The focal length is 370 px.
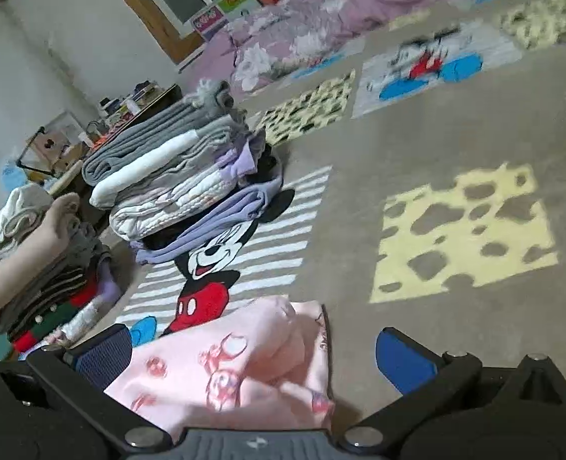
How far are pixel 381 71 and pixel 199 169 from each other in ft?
1.402

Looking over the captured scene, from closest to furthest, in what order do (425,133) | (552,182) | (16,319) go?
(552,182) → (425,133) → (16,319)

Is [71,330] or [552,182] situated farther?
[71,330]

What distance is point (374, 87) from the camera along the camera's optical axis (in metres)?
0.617

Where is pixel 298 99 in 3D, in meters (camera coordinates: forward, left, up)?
(0.853, -0.040, 0.311)

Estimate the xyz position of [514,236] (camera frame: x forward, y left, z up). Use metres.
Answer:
(0.227, -0.164, -0.003)

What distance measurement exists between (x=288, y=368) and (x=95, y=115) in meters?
2.346

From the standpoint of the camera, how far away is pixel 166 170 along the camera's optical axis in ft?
1.605

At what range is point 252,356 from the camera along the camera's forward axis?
20.0 centimetres

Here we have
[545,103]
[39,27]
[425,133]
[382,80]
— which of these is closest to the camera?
[545,103]

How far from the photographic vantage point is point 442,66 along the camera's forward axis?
20.68 inches

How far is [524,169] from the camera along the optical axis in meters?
0.265

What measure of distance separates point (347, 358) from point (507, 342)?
0.345ft

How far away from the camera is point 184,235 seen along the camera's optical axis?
1.753 ft

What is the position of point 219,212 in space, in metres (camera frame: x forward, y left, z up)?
(0.507, 0.086, 0.024)

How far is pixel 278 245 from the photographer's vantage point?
1.278 feet

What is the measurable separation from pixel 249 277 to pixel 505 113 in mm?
328

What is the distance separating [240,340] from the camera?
0.207 metres

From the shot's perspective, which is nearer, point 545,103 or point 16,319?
point 545,103

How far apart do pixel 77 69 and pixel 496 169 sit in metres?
2.381

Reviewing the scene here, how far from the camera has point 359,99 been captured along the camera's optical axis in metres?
0.615

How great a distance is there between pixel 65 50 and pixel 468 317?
2.471 metres
